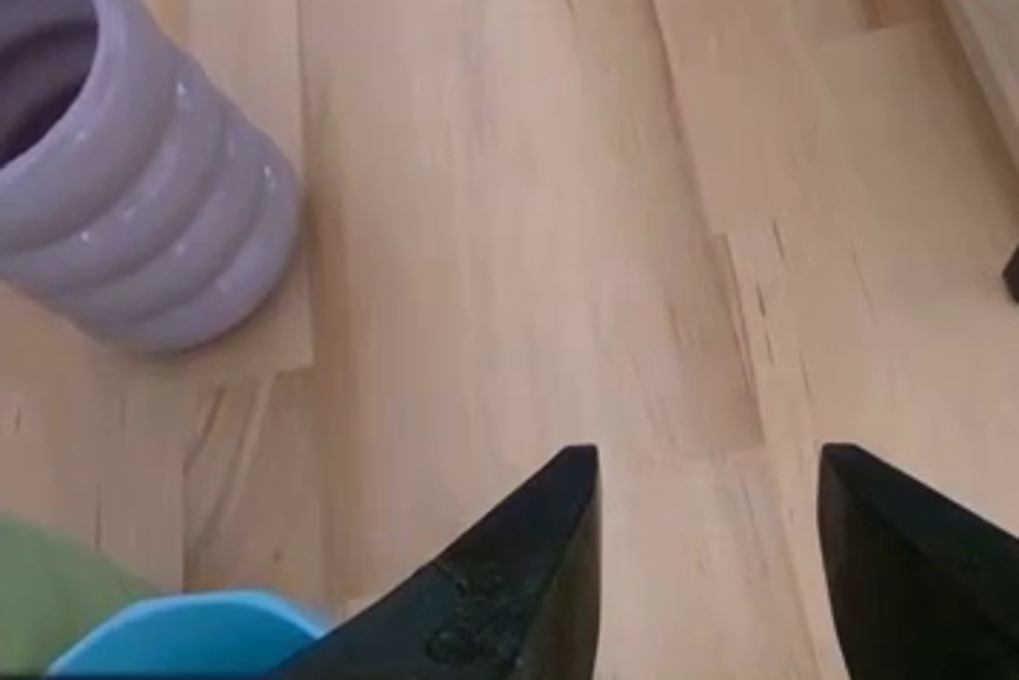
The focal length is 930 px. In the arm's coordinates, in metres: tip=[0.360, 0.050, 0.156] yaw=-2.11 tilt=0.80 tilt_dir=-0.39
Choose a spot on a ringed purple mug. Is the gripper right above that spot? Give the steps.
Ringed purple mug: pixel (47, 147)
Spot straight below the gripper: (763, 634)
Gap right in the image ≈ -0.164 m
Gap up in the image ≈ 0.101 m
Image right, in the arm's axes = (cos(yaw), sin(yaw)) = (cos(-2.11), sin(-2.11)) = (-0.513, -0.858)
Image up, in the arm's axes = (-sin(yaw), cos(yaw)) = (0.858, -0.513)
Move = gap right · image right + gap up · image up = -0.164 · (-0.513, -0.858) + 0.101 · (0.858, -0.513) = (0.171, 0.089) m
New position = tip + move = (0.360, 0.050) + (0.171, 0.089) = (0.531, 0.139) m
Distance to move = √(0.171² + 0.089²) = 0.193 m
Lined up (within 0.02 m)? 0.193 ≥ 0.02, so no
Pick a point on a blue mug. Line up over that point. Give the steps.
Blue mug: pixel (198, 632)
Spot straight below the gripper: (763, 634)
Gap right in the image ≈ -0.113 m
Gap up in the image ≈ -0.009 m
Image right, in the arm's axes = (cos(yaw), sin(yaw)) = (cos(-2.11), sin(-2.11)) = (-0.513, -0.858)
Image up, in the arm's axes = (-sin(yaw), cos(yaw)) = (0.858, -0.513)
Move = gap right · image right + gap up · image up = -0.113 · (-0.513, -0.858) + (-0.009) · (0.858, -0.513) = (0.050, 0.102) m
New position = tip + move = (0.360, 0.050) + (0.050, 0.102) = (0.410, 0.152) m
Distance to move = √(0.050² + 0.102²) = 0.114 m
Lined up already (within 0.02 m)? 0.114 ≥ 0.02, so no
